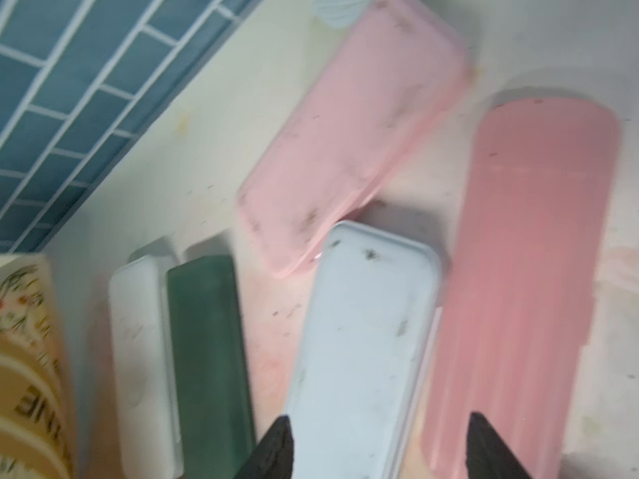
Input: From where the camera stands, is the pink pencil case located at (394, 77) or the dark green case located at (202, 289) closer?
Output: the pink pencil case
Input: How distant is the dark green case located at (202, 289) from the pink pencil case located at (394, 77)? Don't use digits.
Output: two hundred thirty-four millimetres
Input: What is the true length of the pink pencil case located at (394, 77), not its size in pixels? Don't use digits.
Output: one hundred ninety-nine millimetres
